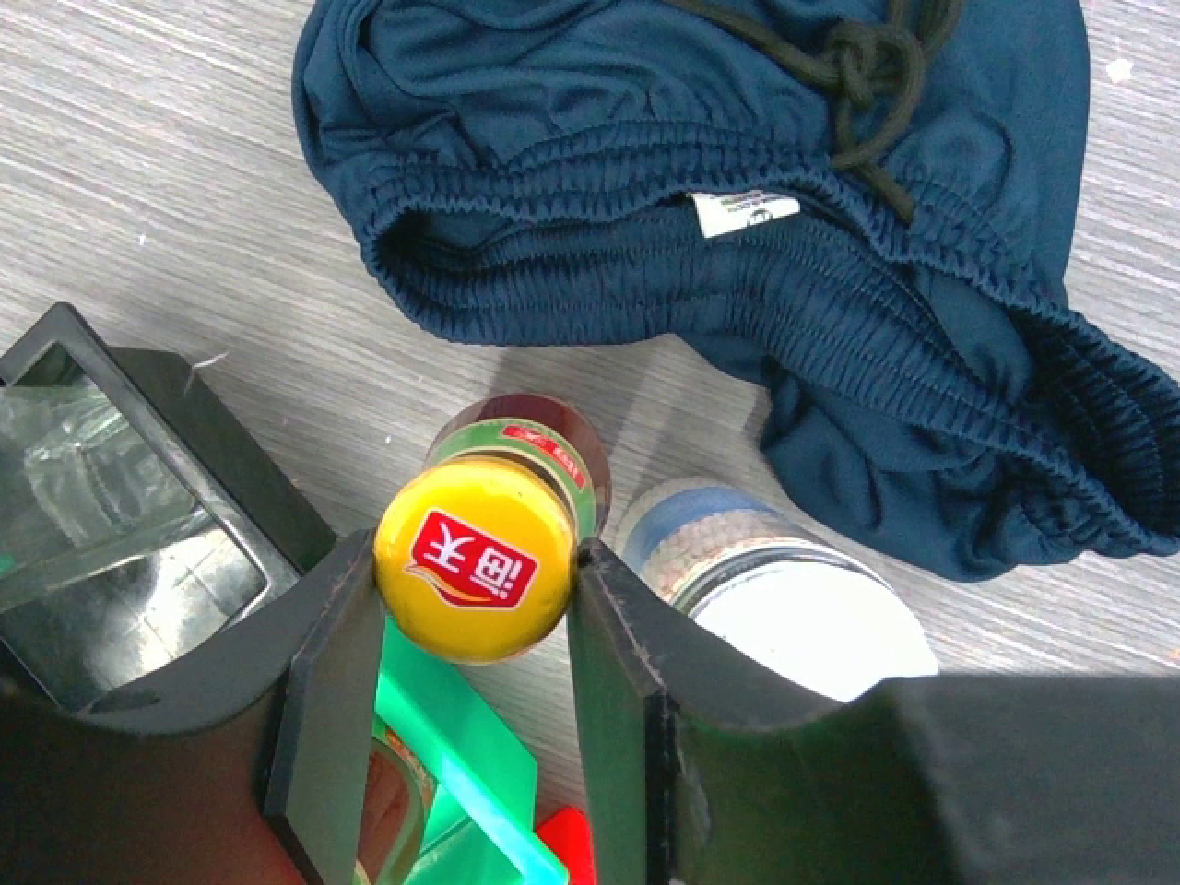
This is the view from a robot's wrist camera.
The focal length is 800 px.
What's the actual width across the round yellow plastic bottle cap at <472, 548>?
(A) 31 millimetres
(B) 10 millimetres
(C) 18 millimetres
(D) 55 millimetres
A
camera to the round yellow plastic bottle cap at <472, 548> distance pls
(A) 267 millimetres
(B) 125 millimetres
B
